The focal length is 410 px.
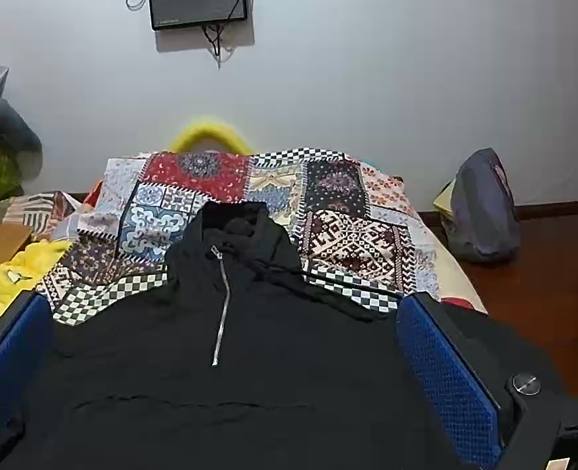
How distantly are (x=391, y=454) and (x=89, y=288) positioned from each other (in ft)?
1.99

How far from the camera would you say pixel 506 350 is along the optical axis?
0.51 m

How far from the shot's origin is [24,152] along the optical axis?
169.3 centimetres

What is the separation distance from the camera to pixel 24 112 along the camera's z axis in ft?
5.29

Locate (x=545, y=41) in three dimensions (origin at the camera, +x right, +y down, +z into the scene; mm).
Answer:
(1243, -820, 1481)

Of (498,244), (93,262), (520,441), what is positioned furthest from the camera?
(498,244)

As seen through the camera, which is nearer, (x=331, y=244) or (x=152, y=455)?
(x=152, y=455)

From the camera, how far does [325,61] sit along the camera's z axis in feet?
5.09

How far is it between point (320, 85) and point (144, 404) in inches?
57.63

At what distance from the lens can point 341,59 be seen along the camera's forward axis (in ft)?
5.08

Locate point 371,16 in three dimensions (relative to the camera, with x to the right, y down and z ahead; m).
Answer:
(0.364, -0.859, 1.461)

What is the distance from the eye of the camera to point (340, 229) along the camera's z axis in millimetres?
804

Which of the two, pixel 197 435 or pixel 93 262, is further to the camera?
pixel 93 262

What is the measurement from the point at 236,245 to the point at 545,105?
5.810ft

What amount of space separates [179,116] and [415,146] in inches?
41.17

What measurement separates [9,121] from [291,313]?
165.5 centimetres

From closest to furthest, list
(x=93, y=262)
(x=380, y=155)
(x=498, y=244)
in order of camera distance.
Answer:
(x=93, y=262) < (x=498, y=244) < (x=380, y=155)

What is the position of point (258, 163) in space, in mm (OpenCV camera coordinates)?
(-79, -186, 1049)

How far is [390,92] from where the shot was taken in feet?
5.30

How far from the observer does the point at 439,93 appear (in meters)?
1.61

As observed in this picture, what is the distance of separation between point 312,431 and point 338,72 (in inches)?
58.06

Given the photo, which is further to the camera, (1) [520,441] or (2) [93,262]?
(2) [93,262]

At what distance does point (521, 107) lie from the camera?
5.351 ft
